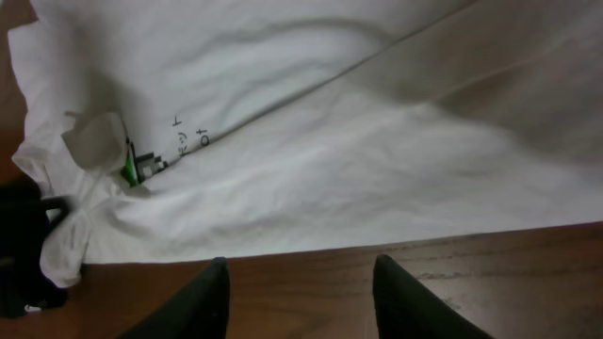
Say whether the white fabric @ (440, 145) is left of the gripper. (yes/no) no
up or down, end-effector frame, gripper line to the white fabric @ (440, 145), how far up: 12 mm
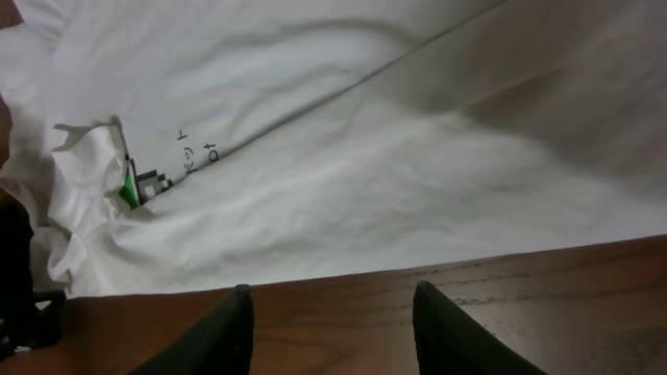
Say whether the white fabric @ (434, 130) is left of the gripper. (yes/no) no
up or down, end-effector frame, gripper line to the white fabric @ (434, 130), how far up: 24 mm
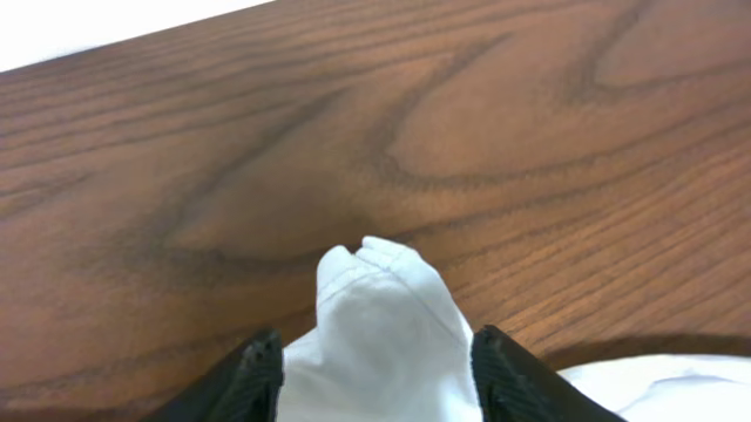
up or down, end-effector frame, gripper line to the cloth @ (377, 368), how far down: 20 mm
